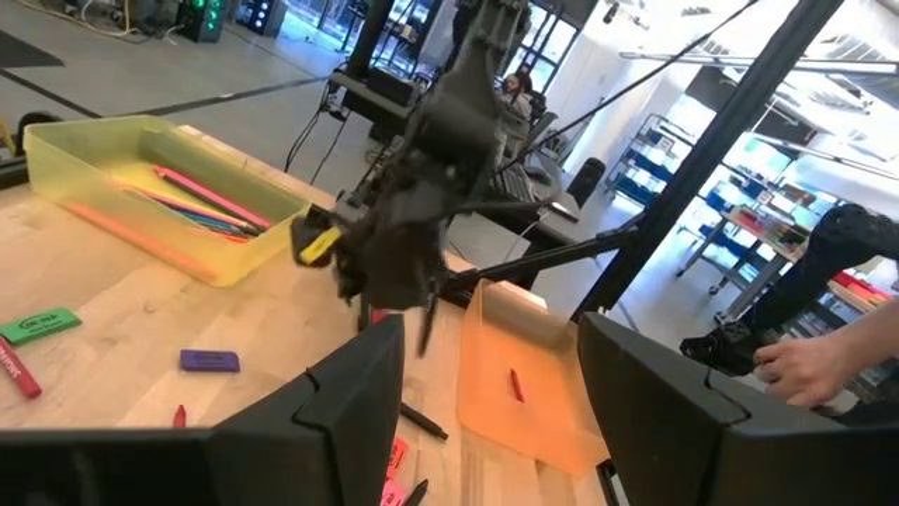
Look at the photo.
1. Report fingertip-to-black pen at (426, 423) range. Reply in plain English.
I'd put it at 39.2 centimeters.
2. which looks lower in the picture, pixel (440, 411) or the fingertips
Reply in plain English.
Pixel (440, 411) is lower in the picture.
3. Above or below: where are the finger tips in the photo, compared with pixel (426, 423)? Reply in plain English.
The finger tips appear above pixel (426, 423) in the photo.
